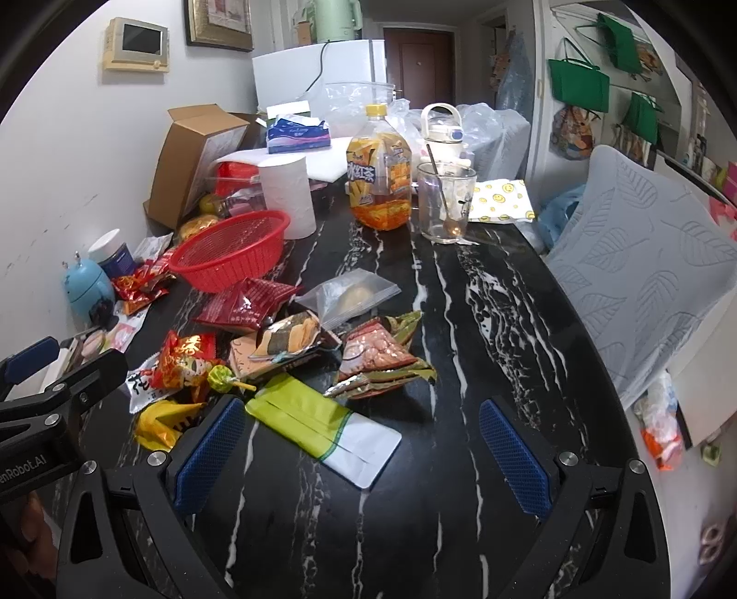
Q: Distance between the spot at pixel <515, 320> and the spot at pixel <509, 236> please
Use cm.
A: 20.8cm
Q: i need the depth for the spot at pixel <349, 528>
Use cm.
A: 15.7cm
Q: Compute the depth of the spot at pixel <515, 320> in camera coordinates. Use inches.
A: 11.2in
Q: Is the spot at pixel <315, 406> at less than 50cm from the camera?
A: yes
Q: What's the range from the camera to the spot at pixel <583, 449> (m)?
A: 0.171m
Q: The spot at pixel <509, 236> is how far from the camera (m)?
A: 0.420m
